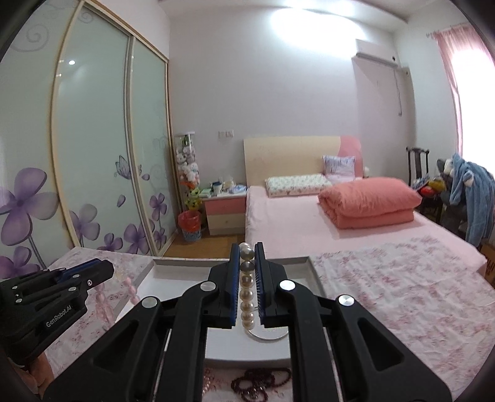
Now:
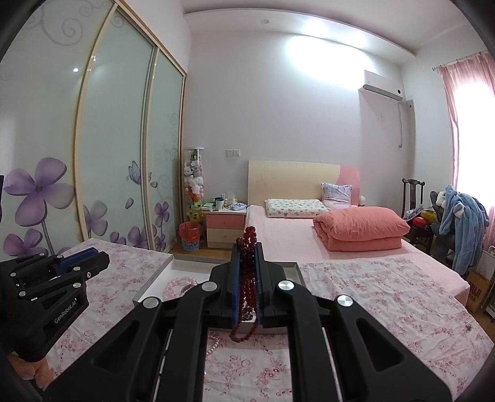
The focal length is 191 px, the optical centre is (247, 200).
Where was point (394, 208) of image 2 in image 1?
[402, 178]
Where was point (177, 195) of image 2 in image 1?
[172, 185]
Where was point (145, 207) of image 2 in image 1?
[139, 202]
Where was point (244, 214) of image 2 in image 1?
[245, 196]
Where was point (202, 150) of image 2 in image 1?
[193, 135]
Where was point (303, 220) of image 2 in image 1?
[307, 197]
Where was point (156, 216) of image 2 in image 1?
[152, 210]
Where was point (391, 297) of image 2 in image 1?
[427, 291]
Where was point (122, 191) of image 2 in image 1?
[111, 190]
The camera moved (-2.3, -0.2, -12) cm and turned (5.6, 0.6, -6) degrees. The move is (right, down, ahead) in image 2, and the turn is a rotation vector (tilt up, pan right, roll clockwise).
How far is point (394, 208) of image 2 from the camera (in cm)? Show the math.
Same point in image 1: (402, 178)
Lens distortion: too large to triangulate
Depth ≈ 238.4 cm
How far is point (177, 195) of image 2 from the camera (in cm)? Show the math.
Same point in image 1: (172, 185)
Lens distortion: small
With the camera's turn undone = (172, 185) rotated by (-5.6, -0.6, 6) degrees = (171, 196)
Disparity in x = 171 - 177 = -6 px, too small to triangulate
Depth ≈ 237.2 cm
